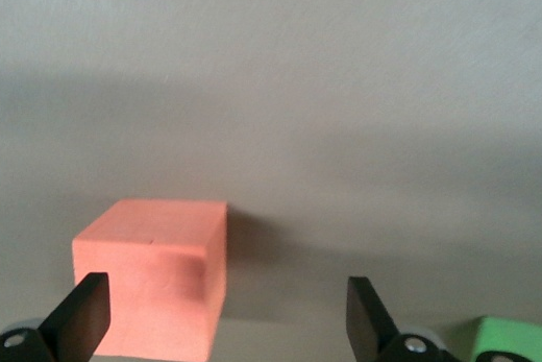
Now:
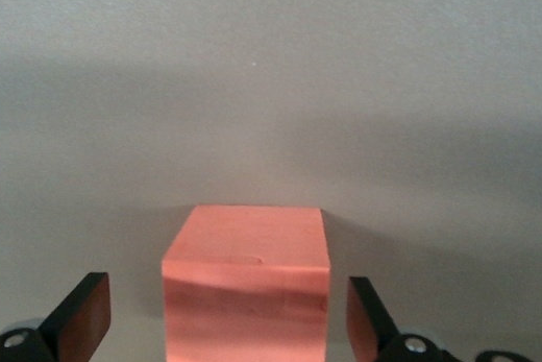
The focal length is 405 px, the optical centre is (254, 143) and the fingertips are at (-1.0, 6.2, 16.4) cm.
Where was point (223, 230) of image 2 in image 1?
[135, 218]
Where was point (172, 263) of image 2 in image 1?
[81, 242]
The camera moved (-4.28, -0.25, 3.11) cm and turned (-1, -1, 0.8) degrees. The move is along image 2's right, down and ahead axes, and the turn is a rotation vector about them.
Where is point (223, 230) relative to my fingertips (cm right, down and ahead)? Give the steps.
In image 1: (135, 218)
Lens distortion: small
Without the rotation = (135, 218) rotated by (1, 1, -0.8) degrees = (144, 212)
Disparity in x = 144 − 223 = -79 px
Pixels from centre = 144 − 254 = -110 px
Depth = (focal length × move right − pixels from centre × move ahead) / disparity = (405 × (-4.28) − (-110) × 3.11) / (-79) = (-1733.4 − (-342.1)) / (-79) = -1391.3 / (-79) = 17.6 cm
Right of the camera = (x − centre x) × depth / focal length = (223 − 254) × 17.6 / 405 = -1.3 cm
Down from the camera = (y − centre y) × depth / focal length = (230 − 143) × 17.6 / 405 = 3.8 cm
From the fingertips = (right, down, depth) − fingertips = (-1.3, 3.8, 17.6) − (-1.0, 6.2, 16.4) = (-0.3, -2.4, 1.2) cm
Between the fingers? no
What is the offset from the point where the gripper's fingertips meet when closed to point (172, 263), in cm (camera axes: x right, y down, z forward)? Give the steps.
In image 1: (81, 242)
Lens distortion: small
Without the rotation = (81, 242) rotated by (1, 1, -0.8) degrees = (91, 236)
Disparity in x = 91 − 172 = -81 px
Pixels from centre = 91 − 254 = -163 px
Depth = (focal length × move right − pixels from centre × move ahead) / disparity = (405 × (-4.28) − (-163) × 3.11) / (-81) = (-1733.4 − (-506.93)) / (-81) = -1226.47 / (-81) = 15.1 cm
Right of the camera = (x − centre x) × depth / focal length = (172 − 254) × 15.1 / 405 = -3.1 cm
Down from the camera = (y − centre y) × depth / focal length = (263 − 143) × 15.1 / 405 = 4.5 cm
From the fingertips = (right, down, depth) − fingertips = (-3.1, 4.5, 15.1) − (-1.0, 6.2, 16.4) = (-2.1, -1.7, -1.3) cm
Between the fingers? no
